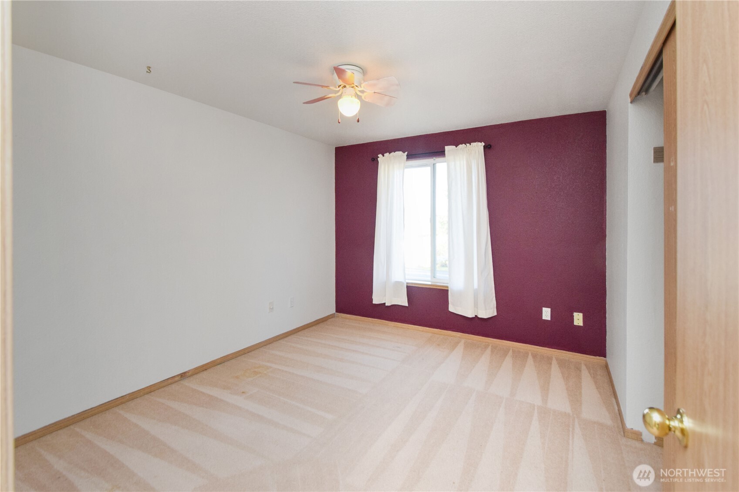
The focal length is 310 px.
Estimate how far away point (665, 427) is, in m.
0.585
